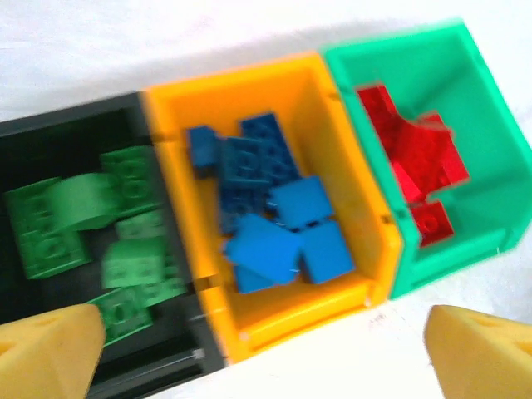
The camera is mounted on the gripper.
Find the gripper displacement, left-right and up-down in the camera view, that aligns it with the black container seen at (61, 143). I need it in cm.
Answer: left by 12.8, up by 1.5
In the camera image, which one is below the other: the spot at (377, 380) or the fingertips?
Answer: the spot at (377, 380)
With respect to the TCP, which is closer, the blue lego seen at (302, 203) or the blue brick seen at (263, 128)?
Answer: blue lego
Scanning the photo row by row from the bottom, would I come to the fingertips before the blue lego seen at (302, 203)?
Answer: yes
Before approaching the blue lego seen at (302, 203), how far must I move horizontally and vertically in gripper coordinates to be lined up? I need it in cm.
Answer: right by 3.0, down by 3.5
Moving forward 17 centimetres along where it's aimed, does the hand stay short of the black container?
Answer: no
